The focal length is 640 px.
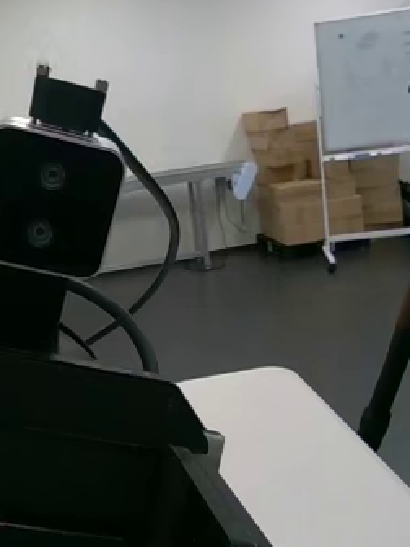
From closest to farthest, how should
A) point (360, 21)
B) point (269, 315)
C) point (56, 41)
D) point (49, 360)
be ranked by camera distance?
point (49, 360) → point (269, 315) → point (360, 21) → point (56, 41)

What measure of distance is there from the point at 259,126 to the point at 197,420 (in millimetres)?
5244

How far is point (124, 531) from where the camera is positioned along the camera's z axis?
0.184 meters

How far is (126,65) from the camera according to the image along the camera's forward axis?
5105 millimetres

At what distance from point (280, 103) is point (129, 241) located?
1.710 meters

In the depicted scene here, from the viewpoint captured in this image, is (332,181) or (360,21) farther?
(332,181)

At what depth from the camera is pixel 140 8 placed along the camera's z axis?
5086 mm

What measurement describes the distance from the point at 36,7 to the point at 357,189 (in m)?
2.932

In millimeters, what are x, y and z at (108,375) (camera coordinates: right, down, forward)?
(-28, 29, 181)

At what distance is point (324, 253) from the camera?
18.022ft

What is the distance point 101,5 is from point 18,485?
5.365 m

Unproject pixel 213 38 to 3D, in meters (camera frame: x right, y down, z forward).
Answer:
(0.066, -1.912, 5.235)

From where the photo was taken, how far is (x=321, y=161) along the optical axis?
5.044 metres

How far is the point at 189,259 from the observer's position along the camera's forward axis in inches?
220.74

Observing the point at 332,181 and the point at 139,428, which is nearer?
the point at 139,428

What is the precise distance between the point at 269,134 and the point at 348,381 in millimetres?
2738

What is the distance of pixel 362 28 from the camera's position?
4.646 m

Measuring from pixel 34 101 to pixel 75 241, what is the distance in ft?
0.149

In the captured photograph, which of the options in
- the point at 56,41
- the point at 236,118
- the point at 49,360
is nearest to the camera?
the point at 49,360

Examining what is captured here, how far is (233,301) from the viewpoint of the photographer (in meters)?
4.554

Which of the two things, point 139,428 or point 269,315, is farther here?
point 269,315

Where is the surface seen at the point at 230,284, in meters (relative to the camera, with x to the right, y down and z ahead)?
(0.190, 0.084, 5.082)

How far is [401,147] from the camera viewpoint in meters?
4.827
